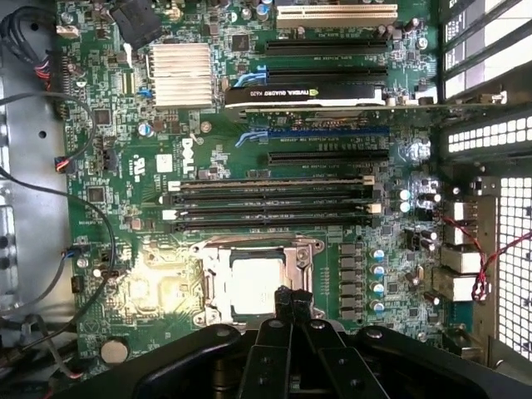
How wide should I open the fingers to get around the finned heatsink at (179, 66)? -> Around 4.3 centimeters across.
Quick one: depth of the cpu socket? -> Depth: 24.5 centimeters.
